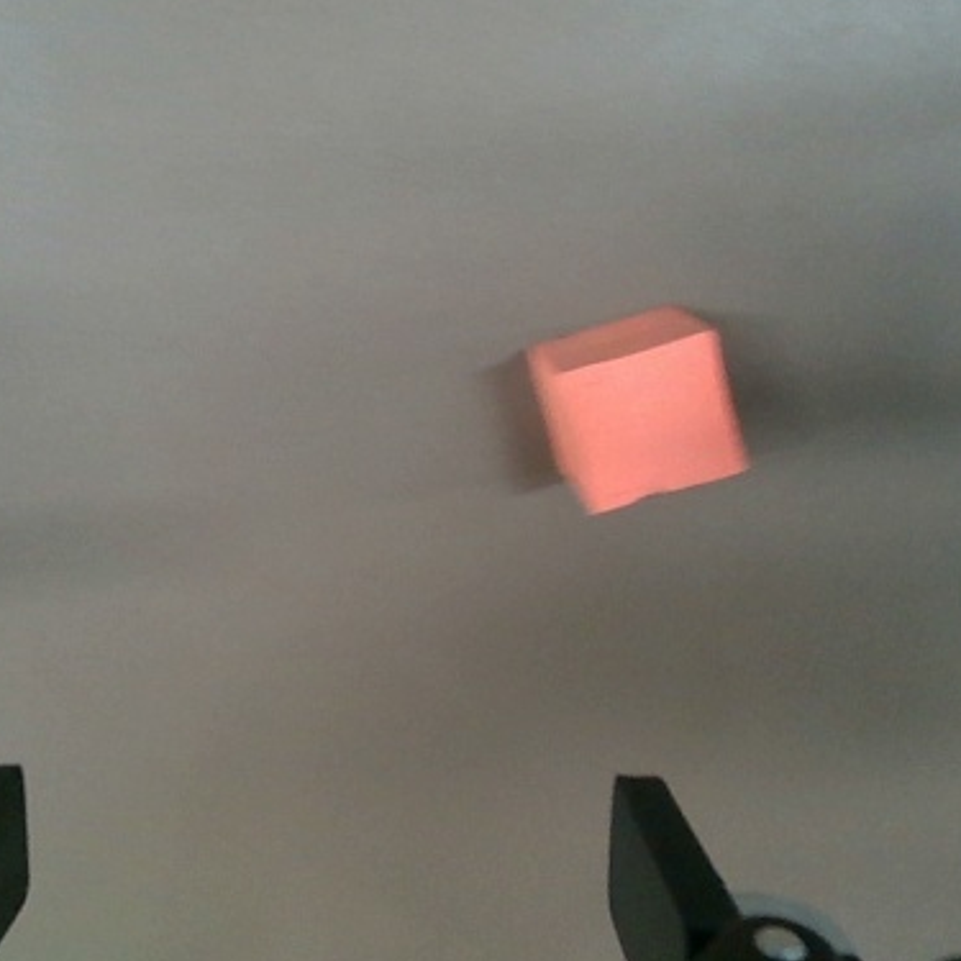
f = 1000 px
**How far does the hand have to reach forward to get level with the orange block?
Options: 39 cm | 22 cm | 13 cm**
22 cm

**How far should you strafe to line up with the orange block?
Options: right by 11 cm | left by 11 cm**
right by 11 cm

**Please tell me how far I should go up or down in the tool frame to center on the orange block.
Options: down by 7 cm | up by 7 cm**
up by 7 cm

